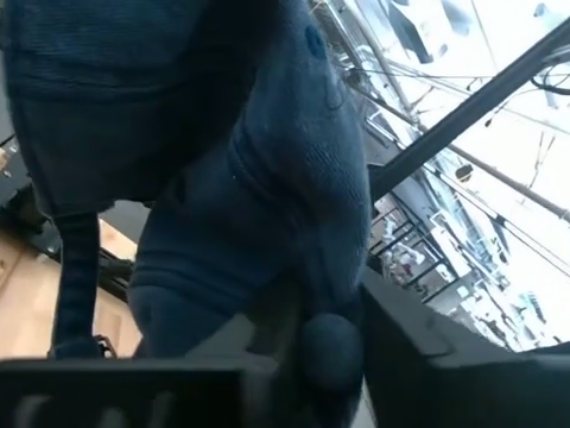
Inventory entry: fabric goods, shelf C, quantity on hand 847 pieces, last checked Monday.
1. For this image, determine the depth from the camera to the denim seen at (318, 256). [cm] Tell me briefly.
9.5 centimetres.
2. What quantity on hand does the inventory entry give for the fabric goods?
The entry gives a quantity on hand of 847 pieces.
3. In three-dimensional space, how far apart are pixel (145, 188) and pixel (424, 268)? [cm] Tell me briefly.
Approximately 469.7 centimetres.
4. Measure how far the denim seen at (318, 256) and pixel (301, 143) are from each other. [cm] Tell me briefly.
Around 2.8 centimetres, point to point.
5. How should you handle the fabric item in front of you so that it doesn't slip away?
Grip a thick fold of the fabric firmly and lift it slowly so it doesn't slip or snag.
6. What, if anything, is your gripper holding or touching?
The gripper is touching a dark blue denim-like fabric item, which sits between its fingers.
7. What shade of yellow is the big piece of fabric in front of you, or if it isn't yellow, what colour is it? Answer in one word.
Blue
